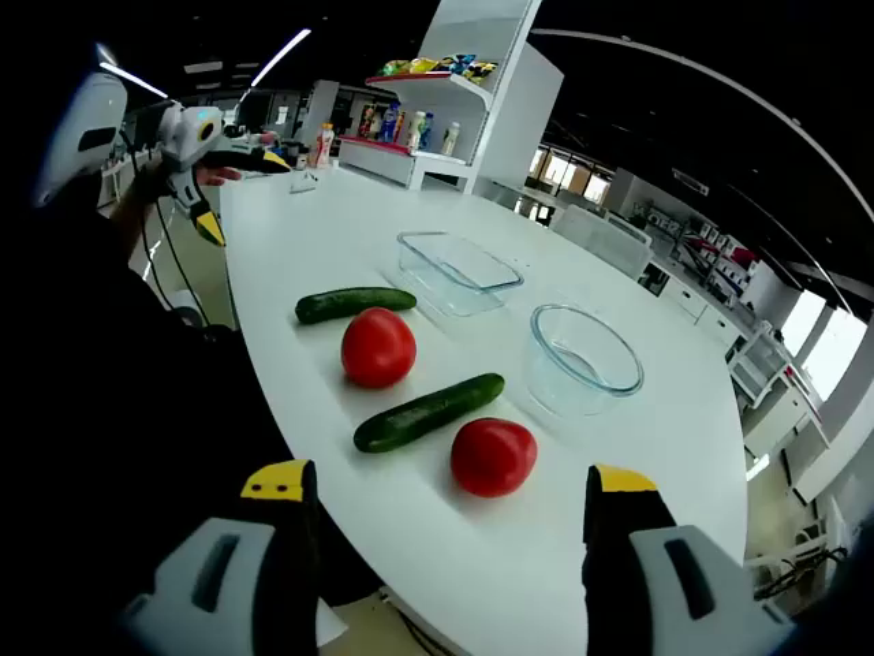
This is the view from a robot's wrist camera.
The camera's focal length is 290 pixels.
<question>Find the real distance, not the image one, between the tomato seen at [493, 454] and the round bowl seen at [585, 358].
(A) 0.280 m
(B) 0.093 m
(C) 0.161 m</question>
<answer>A</answer>
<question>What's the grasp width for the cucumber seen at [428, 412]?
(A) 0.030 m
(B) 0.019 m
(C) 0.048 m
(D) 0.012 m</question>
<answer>A</answer>
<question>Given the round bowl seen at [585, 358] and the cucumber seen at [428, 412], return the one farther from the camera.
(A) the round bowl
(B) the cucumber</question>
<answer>A</answer>
